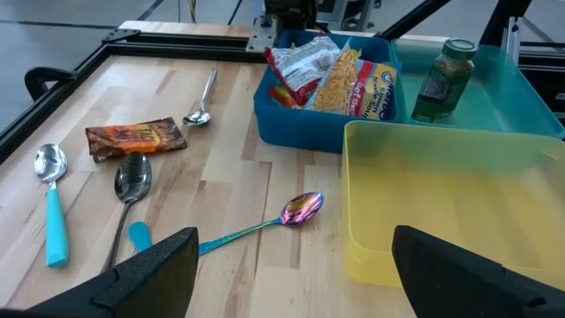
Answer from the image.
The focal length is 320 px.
tool tip to the jar, in tool frame
a) 0.235 metres to the right / 0.033 metres up / 0.369 metres forward
b) 0.235 metres to the right / 0.033 metres down / 0.369 metres forward
c) 0.235 metres to the left / 0.033 metres up / 0.369 metres forward
d) 0.235 metres to the left / 0.033 metres down / 0.369 metres forward
a) 0.235 metres to the right / 0.033 metres up / 0.369 metres forward
what is distance of the spoon at (50, 160) to the camera
a) 0.826 metres
b) 0.410 metres
b) 0.410 metres
Say whether the spoon at (50, 160) is left of the gripper.
a) No
b) Yes
b) Yes
